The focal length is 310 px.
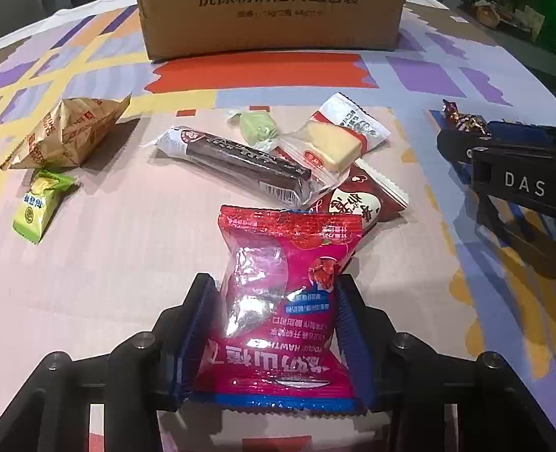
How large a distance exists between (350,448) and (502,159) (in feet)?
0.416

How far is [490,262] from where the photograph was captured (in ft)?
0.448

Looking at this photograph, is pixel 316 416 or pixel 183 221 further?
pixel 183 221

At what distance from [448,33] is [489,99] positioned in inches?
7.00

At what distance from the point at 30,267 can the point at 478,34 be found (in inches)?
23.15

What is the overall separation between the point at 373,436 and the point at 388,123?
0.183 m

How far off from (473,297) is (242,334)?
0.109m

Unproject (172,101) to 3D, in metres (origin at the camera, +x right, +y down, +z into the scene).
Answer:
(-0.077, -0.089, 0.205)

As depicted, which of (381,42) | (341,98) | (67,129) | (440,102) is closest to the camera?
(67,129)

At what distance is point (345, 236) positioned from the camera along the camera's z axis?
0.114 metres

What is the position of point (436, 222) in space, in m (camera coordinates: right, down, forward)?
(0.084, -0.001, 0.150)

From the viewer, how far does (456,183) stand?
166 mm

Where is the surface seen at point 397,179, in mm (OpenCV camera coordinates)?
(68, -26, 167)

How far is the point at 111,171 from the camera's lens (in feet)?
0.546

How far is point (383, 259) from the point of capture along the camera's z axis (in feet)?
0.455

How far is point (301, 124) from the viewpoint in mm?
191

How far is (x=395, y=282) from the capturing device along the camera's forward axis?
5.22 inches

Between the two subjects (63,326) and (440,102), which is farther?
(440,102)

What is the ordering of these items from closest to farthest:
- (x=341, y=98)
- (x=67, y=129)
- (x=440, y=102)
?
(x=67, y=129) → (x=341, y=98) → (x=440, y=102)

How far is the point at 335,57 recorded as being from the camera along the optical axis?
0.247 metres

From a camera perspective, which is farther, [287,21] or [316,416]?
[287,21]

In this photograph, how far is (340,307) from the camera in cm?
10.4

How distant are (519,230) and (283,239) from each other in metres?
0.148
